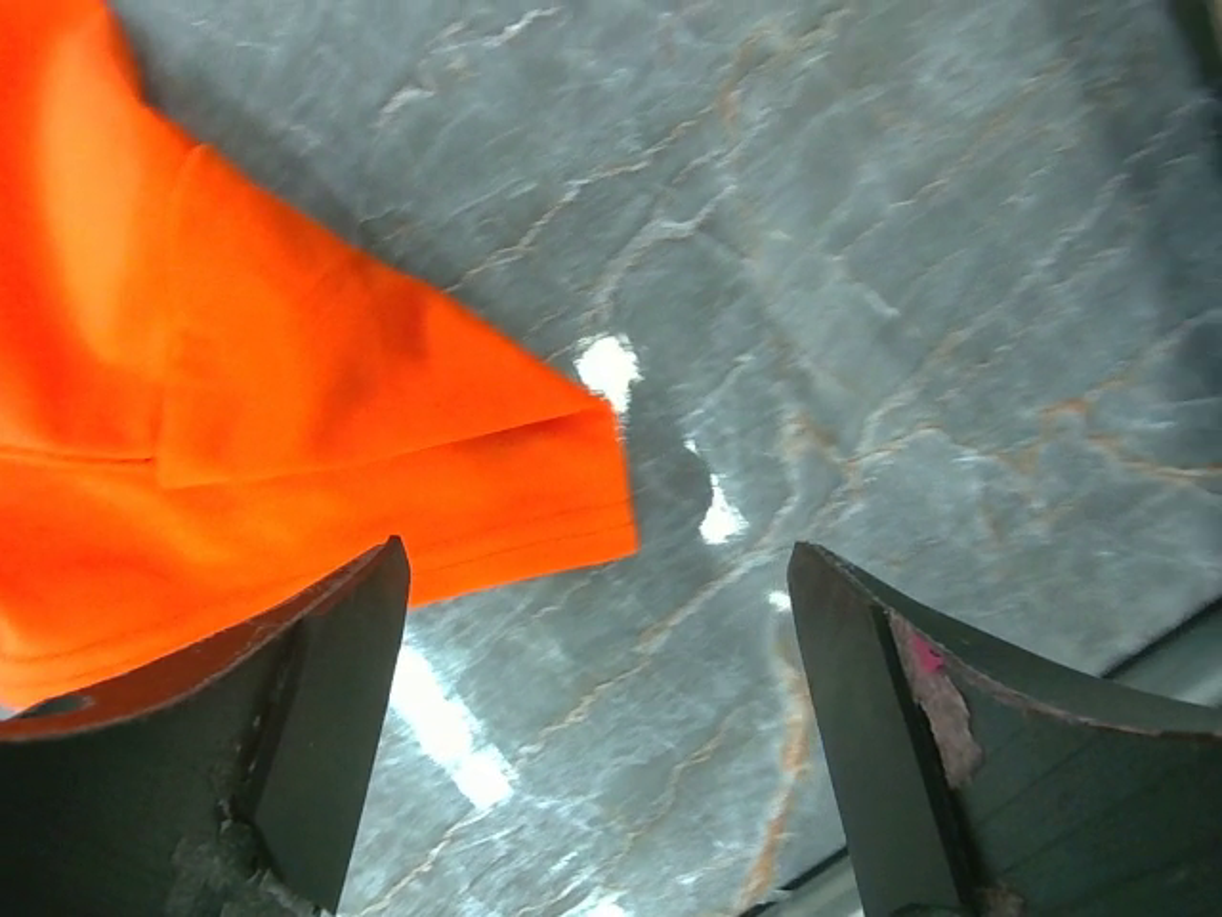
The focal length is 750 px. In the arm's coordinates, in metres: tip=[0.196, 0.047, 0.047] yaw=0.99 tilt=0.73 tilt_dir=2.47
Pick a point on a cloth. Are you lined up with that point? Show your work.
Cloth: pixel (239, 402)
Where the gripper would land if lowered vertically: (588, 526)
Gap right in the image: about -0.074 m
Gap up in the image: about 0.031 m
Image right, in the arm's axes = (cos(yaw), sin(yaw)) = (cos(0.99), sin(0.99)) = (0.549, 0.836)
Image up, in the arm's axes = (-sin(yaw), cos(yaw)) = (-0.836, 0.549)
Move = gap right * image right + gap up * image up = -0.074 * (0.549, 0.836) + 0.031 * (-0.836, 0.549) = (-0.067, -0.045) m
New position = tip + move = (0.196, 0.047) + (-0.067, -0.045) = (0.129, 0.002) m
Distance to move = sqrt((-0.067)^2 + (-0.045)^2) = 0.081 m
Lined up (within 0.02 m)? 0.081 >= 0.02, so no
